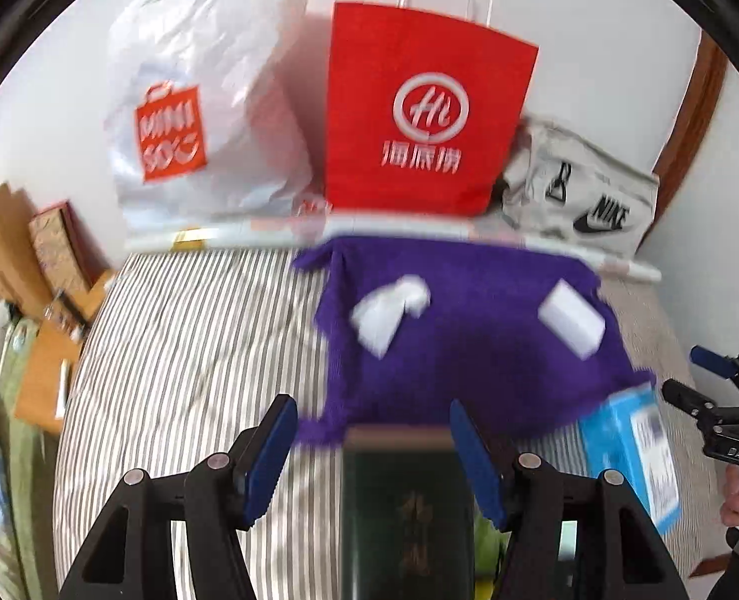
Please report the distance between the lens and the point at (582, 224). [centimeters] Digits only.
36.8
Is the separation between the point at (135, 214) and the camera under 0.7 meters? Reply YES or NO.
YES
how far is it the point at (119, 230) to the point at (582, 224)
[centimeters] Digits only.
70.1
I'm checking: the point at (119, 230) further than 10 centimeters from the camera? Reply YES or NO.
YES
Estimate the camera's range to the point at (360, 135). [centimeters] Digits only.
31.6
